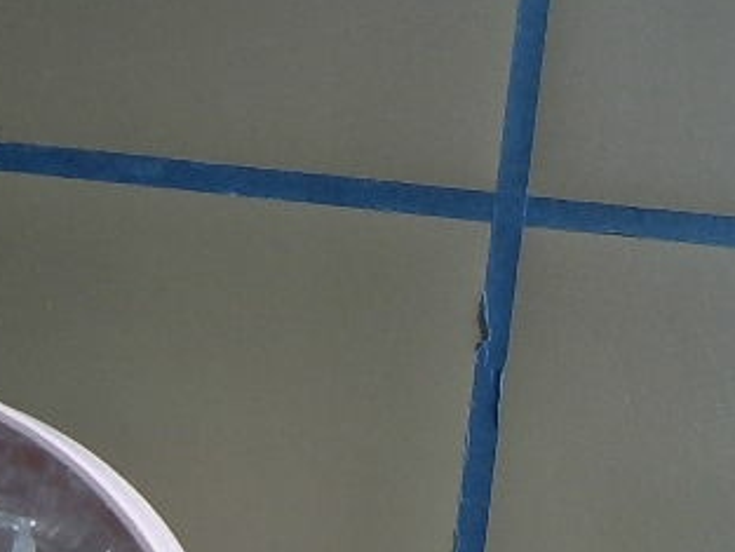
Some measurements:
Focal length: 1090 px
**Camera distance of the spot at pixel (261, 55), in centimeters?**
37.3 cm

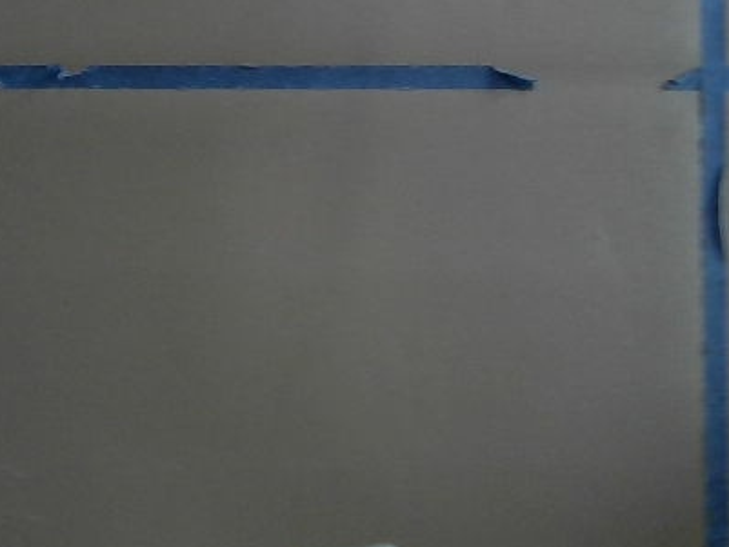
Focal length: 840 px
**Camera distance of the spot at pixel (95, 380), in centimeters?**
34.4 cm

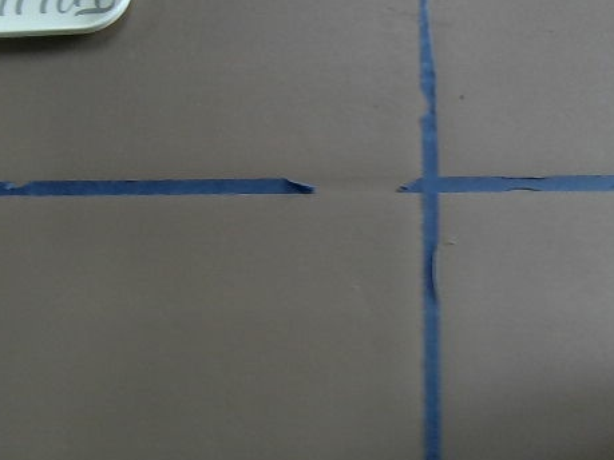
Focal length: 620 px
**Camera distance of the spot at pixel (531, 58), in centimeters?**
40.7 cm

